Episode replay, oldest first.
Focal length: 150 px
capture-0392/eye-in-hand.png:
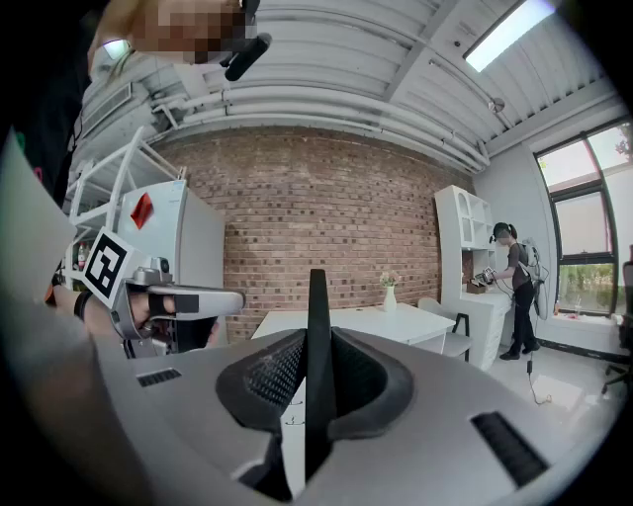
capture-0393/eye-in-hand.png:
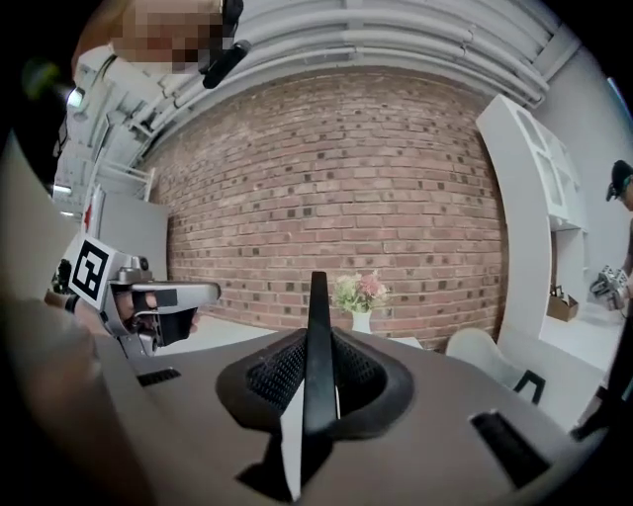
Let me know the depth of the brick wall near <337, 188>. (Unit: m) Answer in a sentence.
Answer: The brick wall near <337, 188> appears at a camera distance of 0.69 m.
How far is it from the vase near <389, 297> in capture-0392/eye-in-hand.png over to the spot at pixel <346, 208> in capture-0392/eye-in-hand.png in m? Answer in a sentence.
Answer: The spot at pixel <346, 208> in capture-0392/eye-in-hand.png lies at a distance from the vase near <389, 297> in capture-0392/eye-in-hand.png of about 0.87 m.
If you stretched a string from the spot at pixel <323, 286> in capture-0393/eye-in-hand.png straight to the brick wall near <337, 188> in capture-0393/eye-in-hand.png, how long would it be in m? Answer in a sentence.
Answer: The 3D distance between the spot at pixel <323, 286> in capture-0393/eye-in-hand.png and the brick wall near <337, 188> in capture-0393/eye-in-hand.png comes to 0.66 m.
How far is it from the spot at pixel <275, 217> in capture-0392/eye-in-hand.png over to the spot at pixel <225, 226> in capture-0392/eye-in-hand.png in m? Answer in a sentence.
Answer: The real-world distance between the spot at pixel <275, 217> in capture-0392/eye-in-hand.png and the spot at pixel <225, 226> in capture-0392/eye-in-hand.png is approximately 0.45 m.
